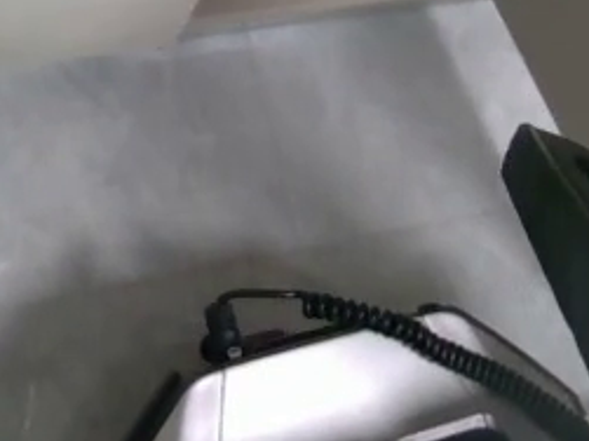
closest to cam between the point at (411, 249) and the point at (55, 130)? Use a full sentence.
Looking at the point at (411, 249) and the point at (55, 130), the camera sits closer to the point at (55, 130).
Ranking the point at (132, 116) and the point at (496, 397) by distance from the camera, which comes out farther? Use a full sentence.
Between the point at (132, 116) and the point at (496, 397), the one lying at greater depth is the point at (132, 116).
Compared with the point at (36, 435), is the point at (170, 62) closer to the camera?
no
